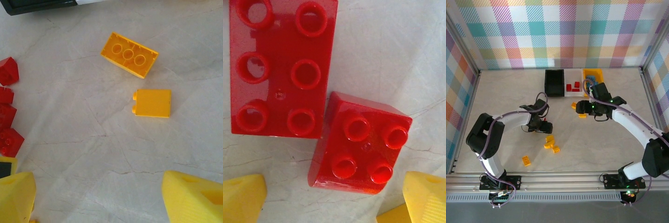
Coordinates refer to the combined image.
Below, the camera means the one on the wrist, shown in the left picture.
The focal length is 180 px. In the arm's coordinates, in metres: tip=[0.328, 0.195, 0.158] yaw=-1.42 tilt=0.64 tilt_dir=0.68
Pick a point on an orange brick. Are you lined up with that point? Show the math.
Orange brick: pixel (130, 55)
Spot straight below the gripper: (139, 149)
Gap right in the image ≈ -0.003 m
Gap up in the image ≈ 0.113 m
Image right, in the arm's axes = (cos(yaw), sin(yaw)) = (cos(-1.42), sin(-1.42)) = (0.150, -0.989)
Image up, in the arm's axes = (-sin(yaw), cos(yaw)) = (0.989, 0.150)
Move = gap right × image right + gap up × image up = -0.003 × (0.150, -0.989) + 0.113 × (0.989, 0.150) = (0.111, 0.020) m
Target = tip + move = (0.328, 0.195) + (0.111, 0.020) = (0.439, 0.215) m
Length of the move = √(0.111² + 0.020²) = 0.113 m
Lined up (within 0.02 m)? 0.113 ≥ 0.02, so no
